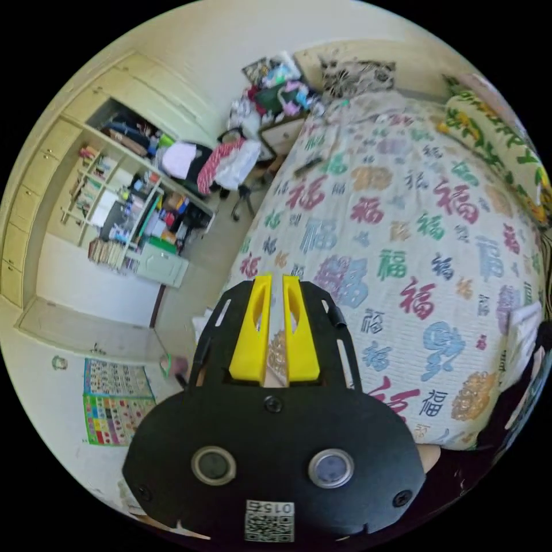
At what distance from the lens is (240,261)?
31.09 inches

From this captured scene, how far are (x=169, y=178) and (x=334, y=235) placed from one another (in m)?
2.00

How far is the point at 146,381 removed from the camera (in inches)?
43.30

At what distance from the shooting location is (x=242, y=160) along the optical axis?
1.06 m

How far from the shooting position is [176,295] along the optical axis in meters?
2.04

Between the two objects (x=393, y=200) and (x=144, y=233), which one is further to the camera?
(x=144, y=233)

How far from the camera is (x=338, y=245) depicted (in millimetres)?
541

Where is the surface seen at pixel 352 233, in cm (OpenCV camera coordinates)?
(27.8, -16.3, 52.5)

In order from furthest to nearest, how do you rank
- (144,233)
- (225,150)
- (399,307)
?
1. (144,233)
2. (225,150)
3. (399,307)

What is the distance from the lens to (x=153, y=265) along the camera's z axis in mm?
1669

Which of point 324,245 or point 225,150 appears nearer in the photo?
point 324,245

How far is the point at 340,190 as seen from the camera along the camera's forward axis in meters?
0.60

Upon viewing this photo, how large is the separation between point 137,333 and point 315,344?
9.456ft

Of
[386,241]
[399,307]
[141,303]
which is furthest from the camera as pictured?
[141,303]

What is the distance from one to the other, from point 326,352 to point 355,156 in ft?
3.02

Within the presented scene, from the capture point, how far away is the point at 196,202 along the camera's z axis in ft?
6.02

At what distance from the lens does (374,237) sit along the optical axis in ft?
1.57

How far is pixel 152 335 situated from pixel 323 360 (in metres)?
2.89

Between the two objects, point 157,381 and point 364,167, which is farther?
point 157,381

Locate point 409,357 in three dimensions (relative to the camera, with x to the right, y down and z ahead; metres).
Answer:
(0.374, 0.218, 0.322)

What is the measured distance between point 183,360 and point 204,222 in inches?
68.02

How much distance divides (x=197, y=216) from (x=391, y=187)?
2.10 meters

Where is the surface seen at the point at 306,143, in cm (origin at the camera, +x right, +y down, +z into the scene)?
(21.4, -90.0, 84.2)
